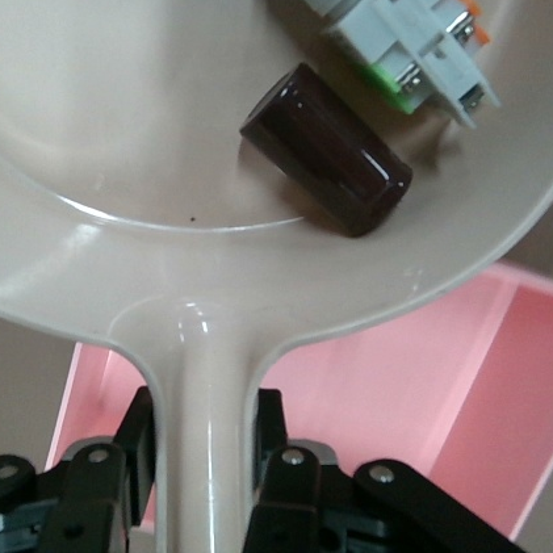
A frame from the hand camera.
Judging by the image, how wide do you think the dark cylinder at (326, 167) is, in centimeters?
3.0 centimeters
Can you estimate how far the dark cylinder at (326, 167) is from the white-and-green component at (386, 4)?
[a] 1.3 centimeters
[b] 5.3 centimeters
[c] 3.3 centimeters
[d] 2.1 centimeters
[b]
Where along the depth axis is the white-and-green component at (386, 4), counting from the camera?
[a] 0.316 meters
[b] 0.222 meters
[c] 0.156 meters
[c]
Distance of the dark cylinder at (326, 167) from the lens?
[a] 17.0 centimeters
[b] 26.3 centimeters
[a]
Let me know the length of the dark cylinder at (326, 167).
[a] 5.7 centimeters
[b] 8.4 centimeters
[a]
